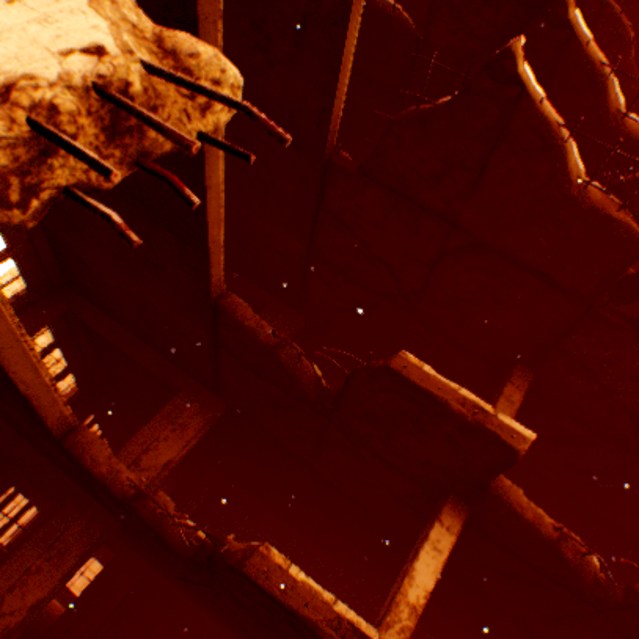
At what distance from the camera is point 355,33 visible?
740cm

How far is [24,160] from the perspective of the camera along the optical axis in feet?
2.90

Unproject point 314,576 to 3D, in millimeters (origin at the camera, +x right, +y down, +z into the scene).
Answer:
(-109, 7088, 13952)

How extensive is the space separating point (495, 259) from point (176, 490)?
11253mm

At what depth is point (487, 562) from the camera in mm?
8751

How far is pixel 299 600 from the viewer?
4986 millimetres

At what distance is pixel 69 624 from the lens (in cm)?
1260

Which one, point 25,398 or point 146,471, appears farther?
point 146,471

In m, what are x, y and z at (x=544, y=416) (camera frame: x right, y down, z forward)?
(4.49, 1.94, 9.97)

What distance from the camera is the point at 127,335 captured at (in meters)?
11.7

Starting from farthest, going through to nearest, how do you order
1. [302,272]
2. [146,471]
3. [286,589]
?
[302,272], [146,471], [286,589]

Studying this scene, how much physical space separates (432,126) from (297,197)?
340 cm

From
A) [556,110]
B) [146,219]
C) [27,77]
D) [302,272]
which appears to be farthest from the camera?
[302,272]

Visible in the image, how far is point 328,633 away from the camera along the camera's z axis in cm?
490

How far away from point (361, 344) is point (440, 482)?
472 centimetres

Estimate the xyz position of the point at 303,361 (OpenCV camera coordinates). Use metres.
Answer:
(-0.25, 0.70, 8.31)

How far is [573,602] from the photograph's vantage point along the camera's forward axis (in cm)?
785

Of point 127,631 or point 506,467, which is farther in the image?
point 127,631

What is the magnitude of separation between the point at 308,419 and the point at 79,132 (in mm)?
8614

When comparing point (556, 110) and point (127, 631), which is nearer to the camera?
point (556, 110)

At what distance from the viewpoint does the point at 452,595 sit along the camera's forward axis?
10683 millimetres

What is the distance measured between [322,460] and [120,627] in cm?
742

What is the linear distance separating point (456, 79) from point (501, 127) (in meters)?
3.36
